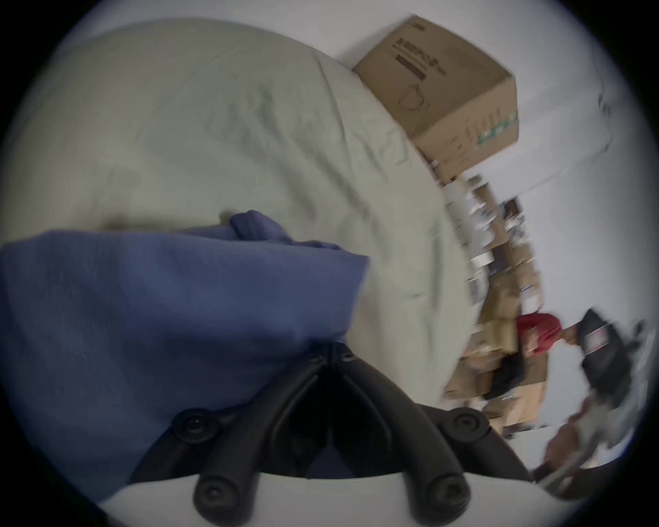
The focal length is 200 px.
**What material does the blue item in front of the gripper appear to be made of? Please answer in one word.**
Fabric

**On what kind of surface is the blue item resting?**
It is resting on a surface covered with a pale green, slightly wrinkled sheet.

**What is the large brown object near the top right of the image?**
A cardboard box

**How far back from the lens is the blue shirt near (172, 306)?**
74 mm

